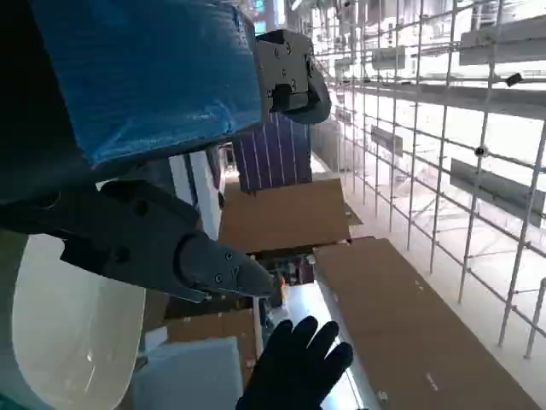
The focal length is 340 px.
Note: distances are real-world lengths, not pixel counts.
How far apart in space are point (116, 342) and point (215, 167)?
3.946ft

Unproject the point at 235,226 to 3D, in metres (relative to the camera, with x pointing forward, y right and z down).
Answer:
(4.795, -0.525, 0.279)

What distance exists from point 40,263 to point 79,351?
11.4 centimetres

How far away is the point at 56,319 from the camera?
341 millimetres

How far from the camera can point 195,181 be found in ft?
4.514

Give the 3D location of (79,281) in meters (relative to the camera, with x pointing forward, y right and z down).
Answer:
(0.394, -0.228, 0.088)

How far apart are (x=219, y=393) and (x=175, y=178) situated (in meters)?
0.807

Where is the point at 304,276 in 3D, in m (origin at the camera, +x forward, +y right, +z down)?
(4.646, 0.460, 0.957)

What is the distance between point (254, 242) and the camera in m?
4.734

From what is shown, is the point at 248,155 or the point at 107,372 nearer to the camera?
the point at 107,372

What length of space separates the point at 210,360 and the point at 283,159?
0.861 metres

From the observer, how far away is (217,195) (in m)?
1.639

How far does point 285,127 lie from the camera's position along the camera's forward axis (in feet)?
4.664

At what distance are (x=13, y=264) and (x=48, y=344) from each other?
138 mm

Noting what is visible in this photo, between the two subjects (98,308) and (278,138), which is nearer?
(98,308)

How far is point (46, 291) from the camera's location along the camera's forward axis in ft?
1.083

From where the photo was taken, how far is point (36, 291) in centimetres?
31.6

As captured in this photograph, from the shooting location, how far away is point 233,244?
15.548 ft

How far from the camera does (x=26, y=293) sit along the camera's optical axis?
30.3 cm

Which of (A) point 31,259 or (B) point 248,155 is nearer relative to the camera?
(A) point 31,259

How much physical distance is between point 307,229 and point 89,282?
4.394 m
